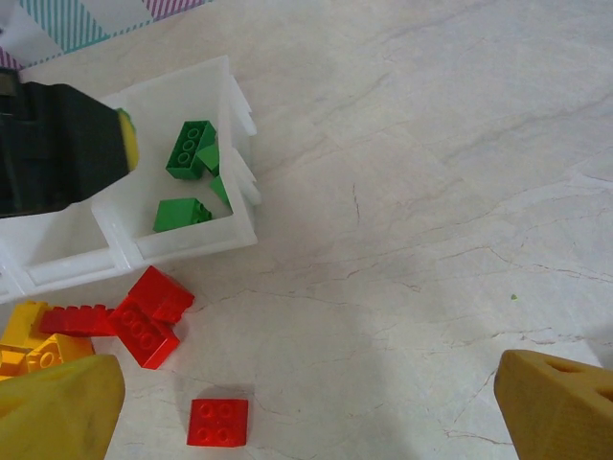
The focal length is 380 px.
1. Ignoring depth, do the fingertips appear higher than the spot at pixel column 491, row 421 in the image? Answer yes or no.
Yes
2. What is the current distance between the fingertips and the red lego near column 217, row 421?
Roughly 21.6 cm
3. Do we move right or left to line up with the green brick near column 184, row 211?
Left
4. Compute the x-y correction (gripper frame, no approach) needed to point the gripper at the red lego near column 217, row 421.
Left 6.3 cm, down 17.2 cm
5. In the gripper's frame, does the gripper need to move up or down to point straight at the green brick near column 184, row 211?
Down
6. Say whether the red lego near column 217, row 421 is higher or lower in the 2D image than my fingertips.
Lower
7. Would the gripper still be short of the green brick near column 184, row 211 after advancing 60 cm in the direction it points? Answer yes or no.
No
